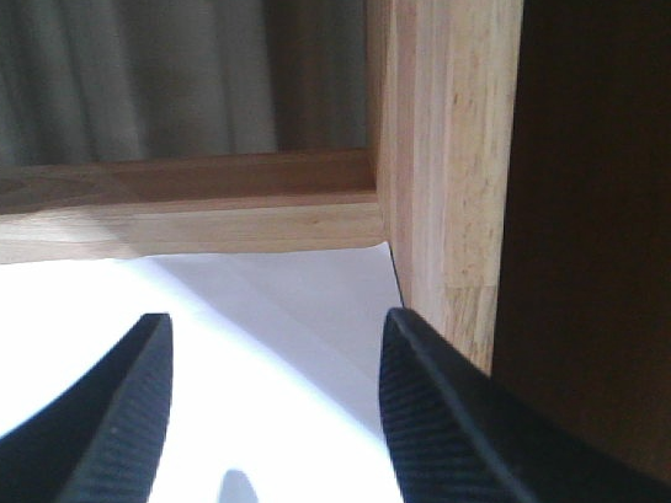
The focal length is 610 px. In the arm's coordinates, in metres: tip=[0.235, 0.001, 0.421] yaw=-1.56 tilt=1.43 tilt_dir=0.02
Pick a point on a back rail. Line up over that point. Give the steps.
Back rail: at (131, 210)
Spot straight below the gripper: below the picture
Offset right in the picture ≈ -0.096 m
Offset up in the picture ≈ 0.249 m
Picture right, in the arm's axes = (cos(yaw), sin(yaw)) = (cos(-1.56), sin(-1.56)) = (0.011, -1.000)
Picture up, in the arm's axes = (-sin(yaw), cos(yaw)) = (1.000, 0.011)
Move = offset right · picture right + offset up · picture up = -0.096 · (0.011, -1.000) + 0.249 · (1.000, 0.011) = (0.248, 0.099) m
Goal = tip + move = (0.235, 0.001) + (0.248, 0.099) = (0.483, 0.100) m
Distance to move = √(0.248² + 0.099²) = 0.267 m
Already lined up (within 0.02 m)? 0.267 ≥ 0.02, so no
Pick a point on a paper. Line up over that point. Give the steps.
Paper: at (44, 335)
Spot straight below the gripper: below the picture
Offset right in the picture ≈ -0.112 m
Offset up in the picture ≈ 0.130 m
Picture right, in the arm's axes = (cos(yaw), sin(yaw)) = (cos(-1.56), sin(-1.56)) = (0.011, -1.000)
Picture up, in the arm's axes = (-sin(yaw), cos(yaw)) = (1.000, 0.011)
Move = offset right · picture right + offset up · picture up = -0.112 · (0.011, -1.000) + 0.130 · (1.000, 0.011) = (0.129, 0.113) m
Goal = tip + move = (0.235, 0.001) + (0.129, 0.113) = (0.364, 0.114) m
Distance to move = √(0.129² + 0.113²) = 0.171 m
Already lined up (within 0.02 m)? 0.171 ≥ 0.02, so no
